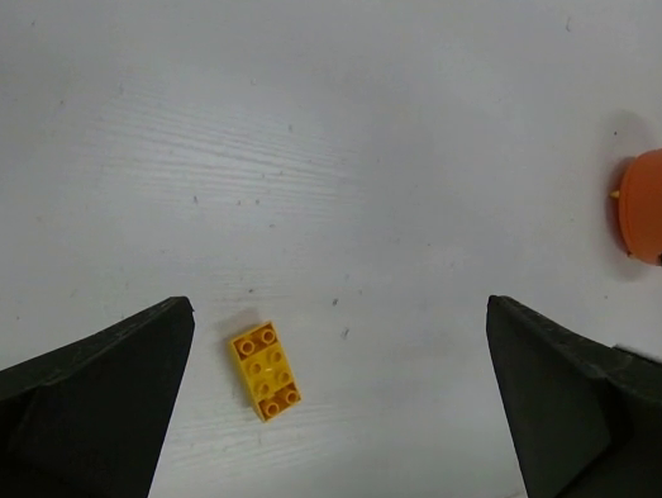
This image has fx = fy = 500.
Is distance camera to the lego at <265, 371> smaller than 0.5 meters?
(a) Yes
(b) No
a

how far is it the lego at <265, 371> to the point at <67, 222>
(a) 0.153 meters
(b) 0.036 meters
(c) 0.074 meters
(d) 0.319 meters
a

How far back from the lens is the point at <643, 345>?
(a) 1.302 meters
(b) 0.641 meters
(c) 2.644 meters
b

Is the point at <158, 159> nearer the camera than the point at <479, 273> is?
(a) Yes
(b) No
a

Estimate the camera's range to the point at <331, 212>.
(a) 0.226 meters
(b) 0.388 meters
b

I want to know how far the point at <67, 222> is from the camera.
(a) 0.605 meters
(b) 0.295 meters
b

